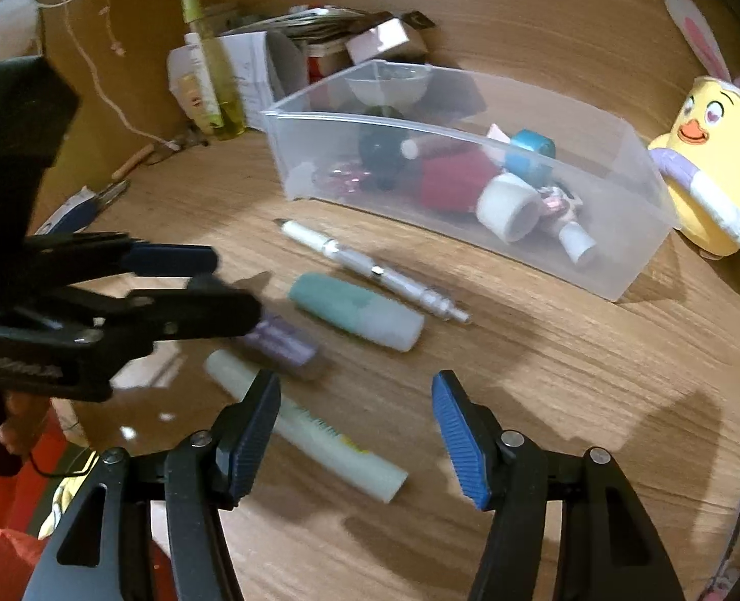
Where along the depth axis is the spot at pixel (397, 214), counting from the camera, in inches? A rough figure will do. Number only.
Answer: 8
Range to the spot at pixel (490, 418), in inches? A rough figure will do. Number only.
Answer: 3
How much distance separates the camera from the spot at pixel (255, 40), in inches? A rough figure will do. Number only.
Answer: 9
